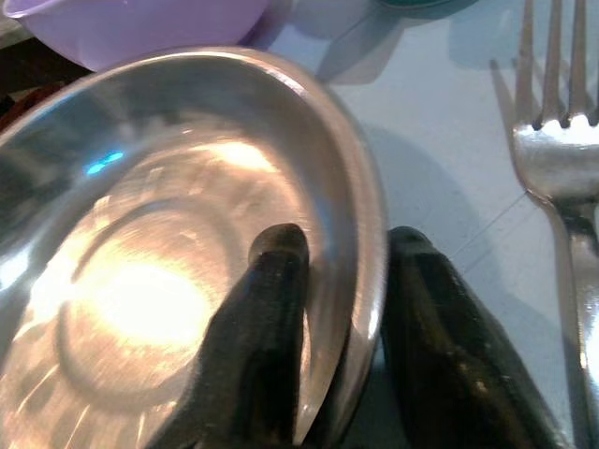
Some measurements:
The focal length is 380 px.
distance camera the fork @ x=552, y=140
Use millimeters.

100 millimeters.

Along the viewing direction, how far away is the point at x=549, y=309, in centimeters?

8.4 centimeters.

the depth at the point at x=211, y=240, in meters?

0.130 meters.

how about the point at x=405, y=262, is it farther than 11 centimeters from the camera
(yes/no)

No.

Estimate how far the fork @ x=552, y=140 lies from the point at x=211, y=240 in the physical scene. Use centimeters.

10.6 centimeters.

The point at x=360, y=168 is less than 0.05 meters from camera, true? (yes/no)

No.

